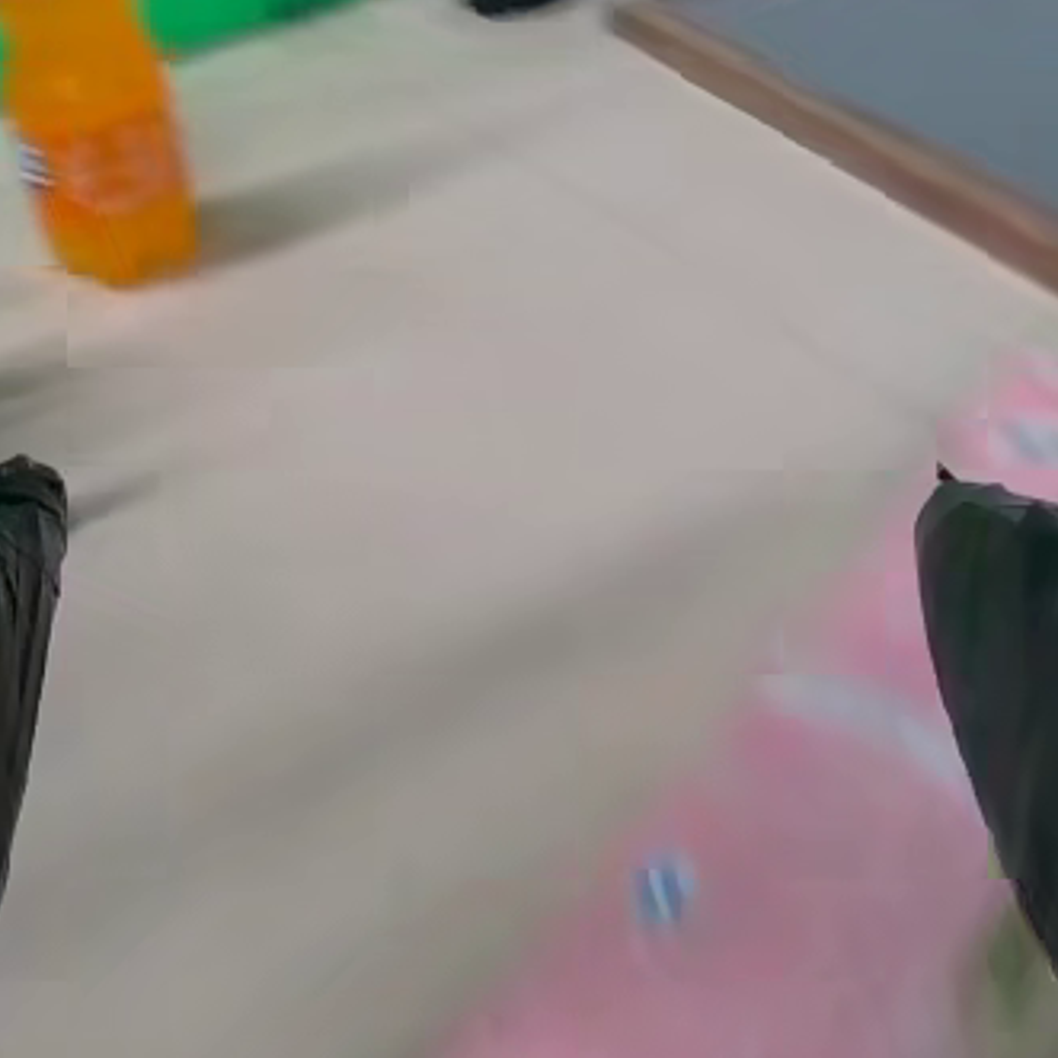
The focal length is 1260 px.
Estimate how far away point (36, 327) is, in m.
0.454
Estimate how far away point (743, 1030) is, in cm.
17.0
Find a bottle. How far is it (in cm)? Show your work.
Position in the image: (87, 100)
Edge pixels: (0, 76), (149, 41)
Span in the image = sqrt((149 - 0)^2 + (76 - 41)^2) = 153 px
Real span: about 5.3 cm
Distance from the camera = focal length * real span / span in the image = 1260 * 5.3 / 153 = 43.6 cm
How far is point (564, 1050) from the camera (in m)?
0.172
